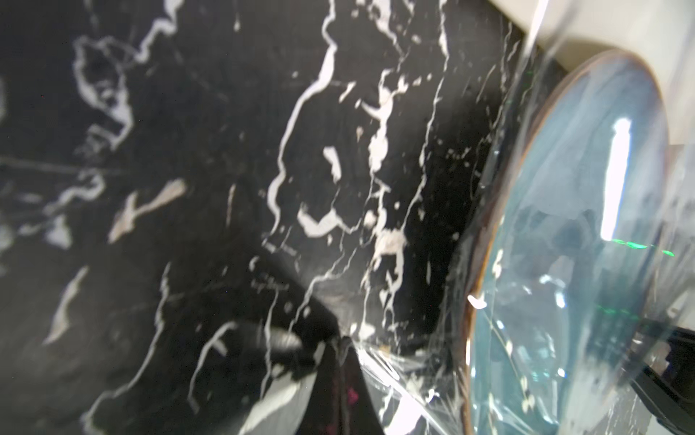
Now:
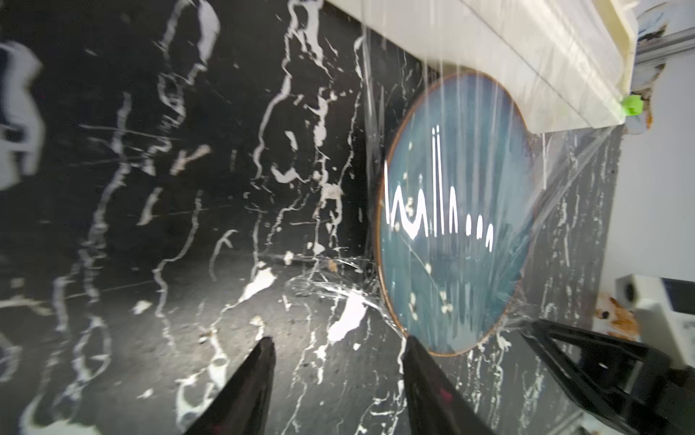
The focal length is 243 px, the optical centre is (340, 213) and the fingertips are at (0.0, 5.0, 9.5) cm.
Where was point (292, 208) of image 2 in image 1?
[329, 276]
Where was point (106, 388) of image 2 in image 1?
out of view
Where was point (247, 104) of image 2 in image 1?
[257, 101]
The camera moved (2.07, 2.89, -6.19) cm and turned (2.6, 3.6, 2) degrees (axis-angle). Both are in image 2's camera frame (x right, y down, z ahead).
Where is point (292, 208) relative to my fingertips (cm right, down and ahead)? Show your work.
In image 1: (329, 276)
Lens distortion: small
With the camera's turn undone = (329, 276) rotated by (-2.6, -3.6, -2) degrees = (316, 289)
Disparity in y = 289 - 208 = 81 px
Pixels from centre = 289 - 213 = 76 px
Depth = (focal length × move down - pixels from centre × move ahead) / disparity = (243 × 2.89 - 76 × (-6.19)) / 81 = (702.27 - (-470.44)) / 81 = 1172.71 / 81 = 14.5 cm
Right of the camera = (x - centre x) × depth / focal length = (292 - 340) × 14.5 / 243 = -2.9 cm
Down from the camera = (y - centre y) × depth / focal length = (208 - 213) × 14.5 / 243 = -0.3 cm
Offset = (right, down, depth) - fingertips = (-2.9, -0.3, 14.5) - (0.0, 5.0, 9.5) = (-2.9, -5.3, 5.0) cm
Is that point where the fingertips would close? no
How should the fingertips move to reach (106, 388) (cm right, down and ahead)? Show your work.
In image 1: out of view, so can't triangulate
Estimated depth ≈ 11.3 cm
Right of the camera ≈ -10.9 cm
Down from the camera ≈ 7.6 cm
Offset = (right, down, depth) - fingertips = (-10.9, 7.6, 11.3) - (0.0, 5.0, 9.5) = (-10.9, 2.6, 1.8) cm
Is that point where the fingertips would close? no
